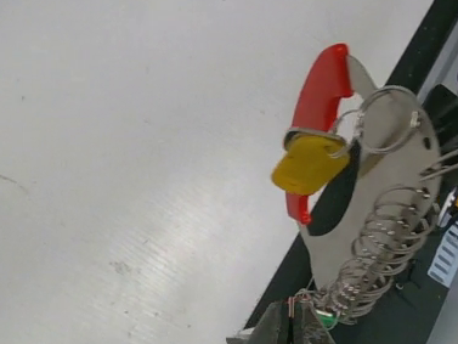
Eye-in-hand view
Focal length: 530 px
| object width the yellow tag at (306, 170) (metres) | 0.020 |
